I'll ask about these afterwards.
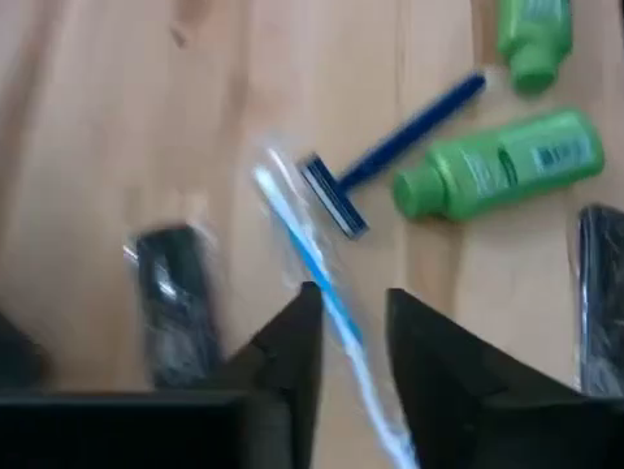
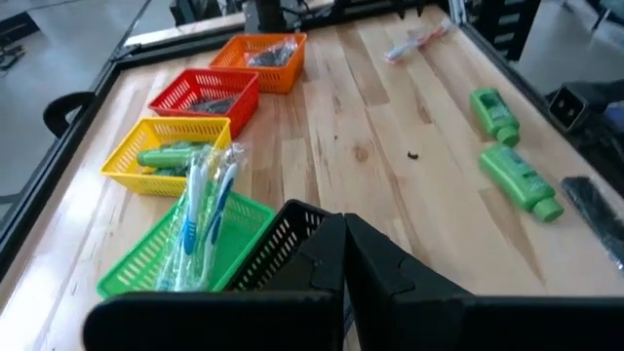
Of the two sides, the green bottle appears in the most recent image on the right.
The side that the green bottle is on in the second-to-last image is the right.
